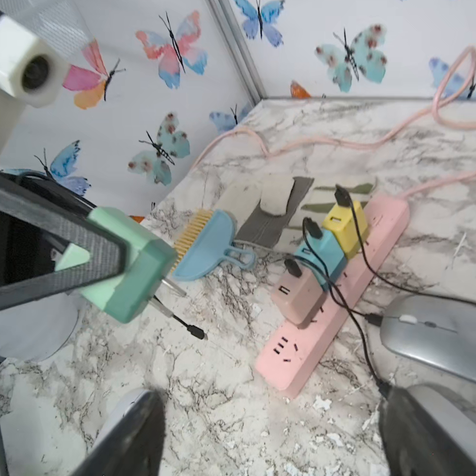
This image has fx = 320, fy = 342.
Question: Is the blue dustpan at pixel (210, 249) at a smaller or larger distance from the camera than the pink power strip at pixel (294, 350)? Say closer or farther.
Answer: farther

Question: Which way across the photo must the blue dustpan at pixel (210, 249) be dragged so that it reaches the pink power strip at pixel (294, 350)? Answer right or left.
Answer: right

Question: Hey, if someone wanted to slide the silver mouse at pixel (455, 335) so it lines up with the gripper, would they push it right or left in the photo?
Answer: left

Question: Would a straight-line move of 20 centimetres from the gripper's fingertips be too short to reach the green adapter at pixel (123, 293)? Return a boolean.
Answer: false

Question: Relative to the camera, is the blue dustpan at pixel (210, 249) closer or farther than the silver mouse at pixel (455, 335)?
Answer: farther

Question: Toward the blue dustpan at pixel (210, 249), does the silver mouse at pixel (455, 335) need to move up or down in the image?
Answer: up

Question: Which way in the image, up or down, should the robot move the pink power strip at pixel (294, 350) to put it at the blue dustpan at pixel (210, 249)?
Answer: up

